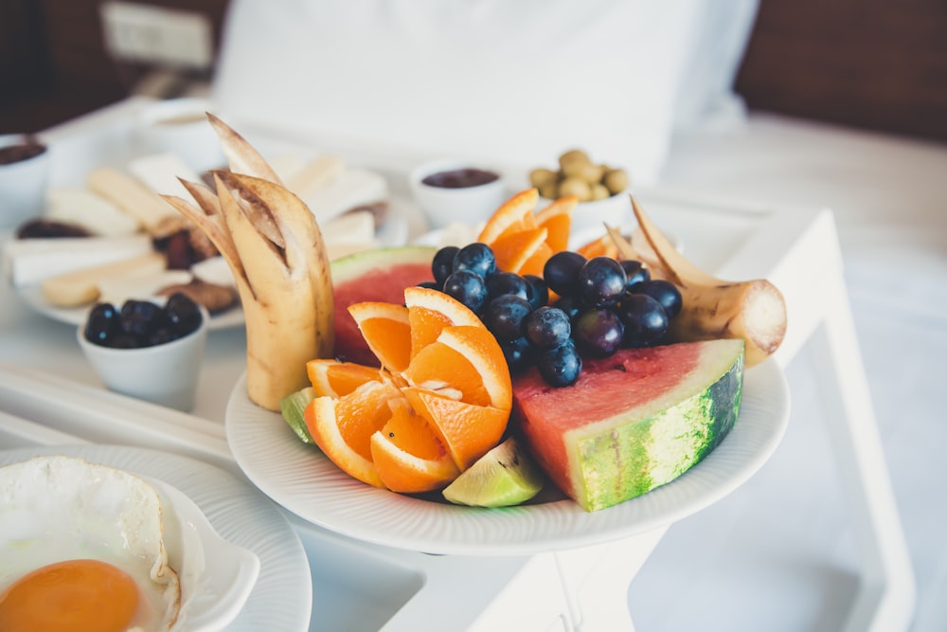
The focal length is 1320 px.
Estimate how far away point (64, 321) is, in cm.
91.2
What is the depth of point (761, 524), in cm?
107.7
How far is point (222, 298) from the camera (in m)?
0.877
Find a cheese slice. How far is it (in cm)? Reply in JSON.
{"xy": [94, 277], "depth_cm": 91.7}
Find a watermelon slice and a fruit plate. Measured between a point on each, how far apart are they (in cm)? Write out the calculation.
Watermelon slice: at (632, 419), depth ≈ 59.9 cm
Fruit plate: at (494, 526), depth ≈ 58.7 cm
Difference in the image plane ≈ 7.8 cm
Depth difference = 59.9 − 58.7 = 1.2 cm
Total distance = √(difference in the image plane² + depth difference²) = √(7.8² + 1.2²) = 7.9 cm
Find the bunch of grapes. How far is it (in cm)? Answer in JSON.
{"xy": [565, 322], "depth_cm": 62.6}
